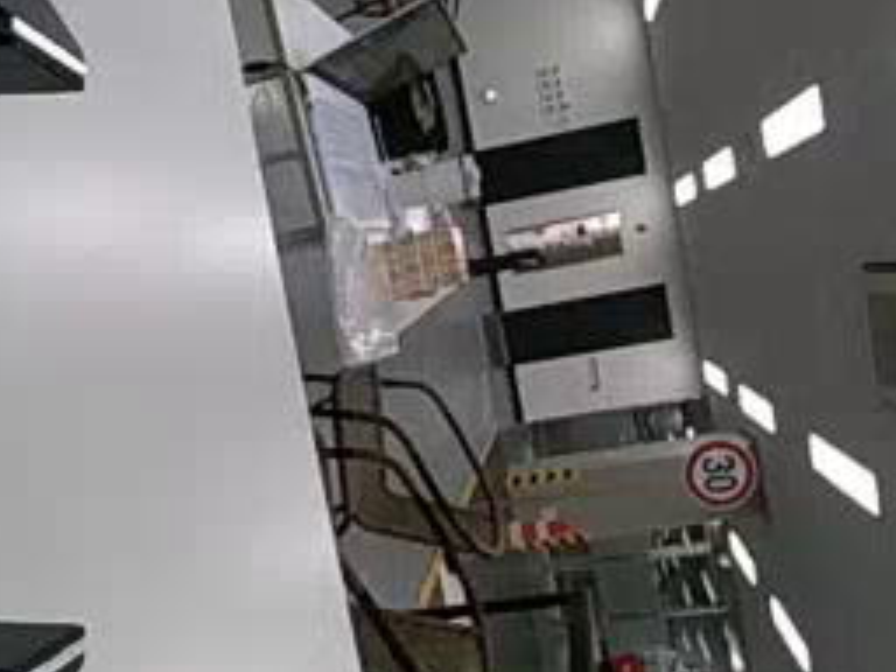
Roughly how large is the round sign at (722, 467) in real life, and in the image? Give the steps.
Actual size ~ 46.5 cm
Edges: (722, 435), (722, 509)
Size in the image = 509 - 435 = 74 px
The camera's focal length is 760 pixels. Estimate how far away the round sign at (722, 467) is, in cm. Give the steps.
Depth = focal length * actual size / size in the image = 760 * 46.5 / 74 = 477.6 cm
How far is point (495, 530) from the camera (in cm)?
206.4
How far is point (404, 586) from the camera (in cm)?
383.1
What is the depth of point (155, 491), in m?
0.418
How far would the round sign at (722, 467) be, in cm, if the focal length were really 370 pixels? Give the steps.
Depth = focal length * actual size / size in the image = 370 * 46.5 / 74 = 232.5 cm
